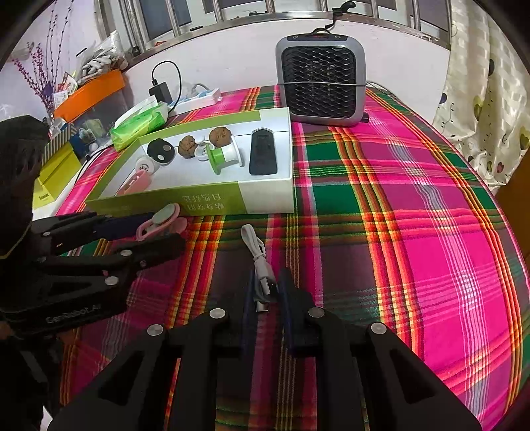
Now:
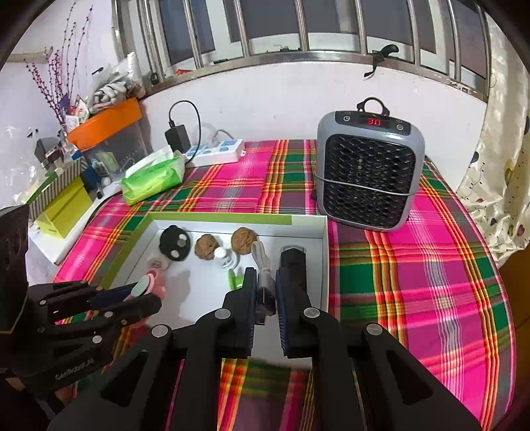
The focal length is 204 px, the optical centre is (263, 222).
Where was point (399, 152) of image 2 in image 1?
[339, 51]
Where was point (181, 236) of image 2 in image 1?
[165, 146]
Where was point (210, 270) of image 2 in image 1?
[193, 163]
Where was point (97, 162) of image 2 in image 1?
[84, 131]
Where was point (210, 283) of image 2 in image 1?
[191, 170]
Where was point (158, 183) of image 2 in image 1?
[144, 125]
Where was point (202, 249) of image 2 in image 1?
[184, 144]
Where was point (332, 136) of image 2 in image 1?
[285, 50]
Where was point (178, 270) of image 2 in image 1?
[165, 171]
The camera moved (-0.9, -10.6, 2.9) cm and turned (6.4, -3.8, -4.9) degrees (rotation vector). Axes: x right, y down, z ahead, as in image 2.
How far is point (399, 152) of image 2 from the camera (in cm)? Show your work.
In image 1: (339, 51)
Lens distortion: too large to triangulate
Depth by eye: about 14.7 cm
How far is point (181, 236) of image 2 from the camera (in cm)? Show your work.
In image 1: (165, 146)
Lens distortion: too large to triangulate
Depth by eye: about 23.8 cm
